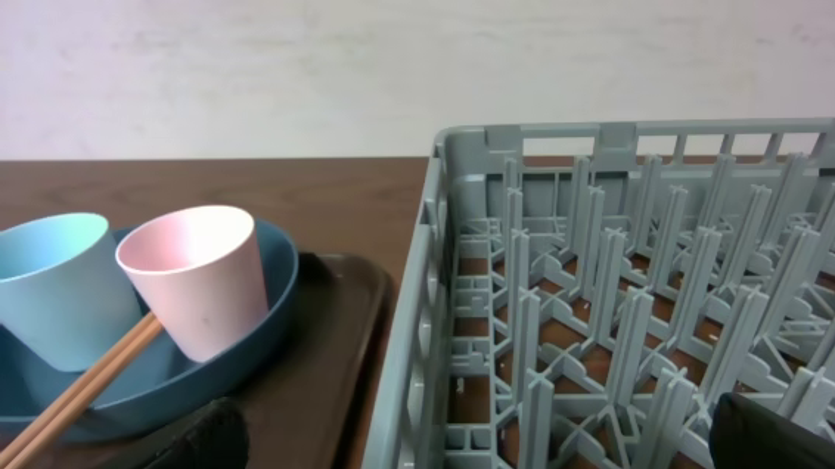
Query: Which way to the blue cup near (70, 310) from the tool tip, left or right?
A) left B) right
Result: A)
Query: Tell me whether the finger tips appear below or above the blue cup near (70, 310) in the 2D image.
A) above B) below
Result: B)
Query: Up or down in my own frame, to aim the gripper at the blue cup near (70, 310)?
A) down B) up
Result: A)
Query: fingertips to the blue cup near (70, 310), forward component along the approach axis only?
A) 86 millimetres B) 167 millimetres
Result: B)
